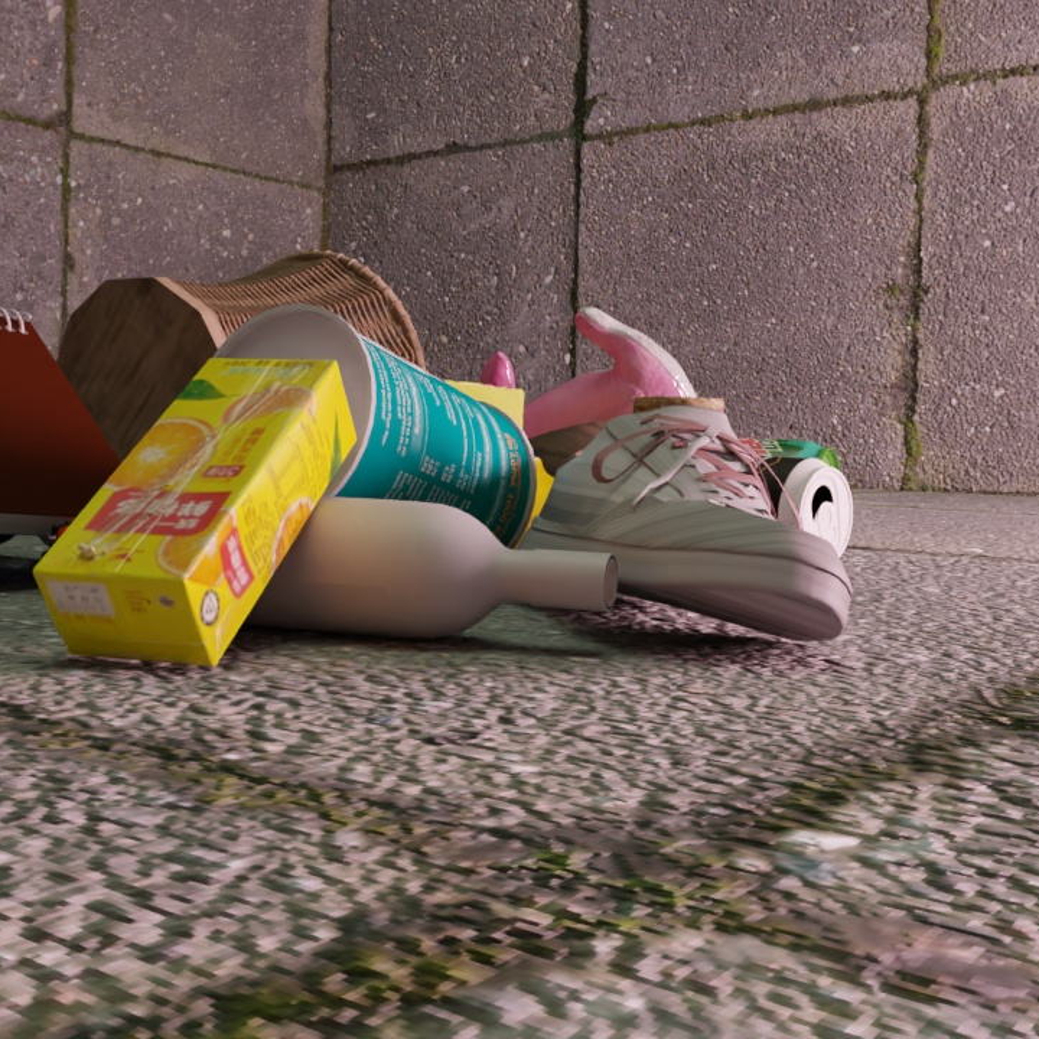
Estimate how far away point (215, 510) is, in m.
0.451
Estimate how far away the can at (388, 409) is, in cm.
62.3
